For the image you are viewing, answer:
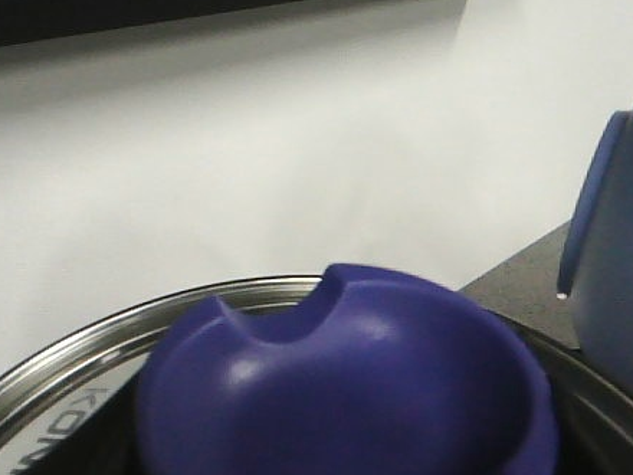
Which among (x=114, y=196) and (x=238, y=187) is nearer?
(x=114, y=196)

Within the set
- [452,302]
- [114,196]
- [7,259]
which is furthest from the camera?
[114,196]

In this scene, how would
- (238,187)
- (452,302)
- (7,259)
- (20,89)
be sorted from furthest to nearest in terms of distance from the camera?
(238,187) > (7,259) > (20,89) > (452,302)

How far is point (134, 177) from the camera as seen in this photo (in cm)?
37.6

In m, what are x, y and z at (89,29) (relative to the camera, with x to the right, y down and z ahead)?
(-0.083, -0.077, 0.265)

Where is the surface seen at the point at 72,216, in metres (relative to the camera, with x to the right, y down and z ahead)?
(-0.121, -0.011, 0.360)

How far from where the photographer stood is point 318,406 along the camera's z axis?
10.4cm

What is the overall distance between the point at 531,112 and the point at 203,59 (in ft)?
1.202

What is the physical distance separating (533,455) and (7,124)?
290 mm

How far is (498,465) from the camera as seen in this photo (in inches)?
3.83

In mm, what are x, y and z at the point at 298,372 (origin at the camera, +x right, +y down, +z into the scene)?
(-3, 20, 107)

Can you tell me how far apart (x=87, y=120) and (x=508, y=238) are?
1.530 feet

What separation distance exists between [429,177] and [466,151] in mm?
49

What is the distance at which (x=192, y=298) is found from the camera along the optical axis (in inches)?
7.41

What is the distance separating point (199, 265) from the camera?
0.430m

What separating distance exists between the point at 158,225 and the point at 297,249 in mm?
116

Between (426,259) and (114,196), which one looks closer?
(114,196)

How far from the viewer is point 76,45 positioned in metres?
0.329

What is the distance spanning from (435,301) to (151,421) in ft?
0.162

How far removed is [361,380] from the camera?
0.107 m

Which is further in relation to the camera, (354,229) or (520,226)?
(520,226)

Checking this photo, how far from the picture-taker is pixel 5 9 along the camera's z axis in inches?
9.37

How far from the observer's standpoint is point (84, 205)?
1.188 ft
